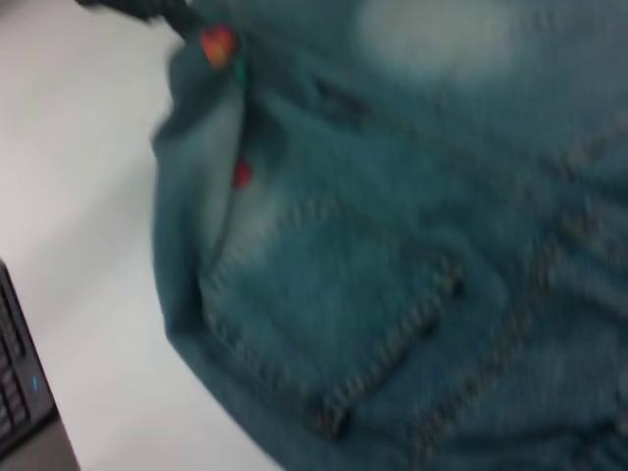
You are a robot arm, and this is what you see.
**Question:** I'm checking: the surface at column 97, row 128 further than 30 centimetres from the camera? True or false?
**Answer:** true

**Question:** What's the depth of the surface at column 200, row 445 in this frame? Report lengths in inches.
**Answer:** Approximately 12.3 inches.

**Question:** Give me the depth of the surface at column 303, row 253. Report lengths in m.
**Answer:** Depth: 0.353 metres.

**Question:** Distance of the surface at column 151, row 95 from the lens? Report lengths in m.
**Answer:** About 0.512 metres.

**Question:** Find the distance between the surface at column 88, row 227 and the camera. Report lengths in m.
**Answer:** That's 0.444 metres.

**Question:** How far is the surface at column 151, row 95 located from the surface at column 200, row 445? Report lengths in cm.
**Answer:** Best guess: 31.6 centimetres.

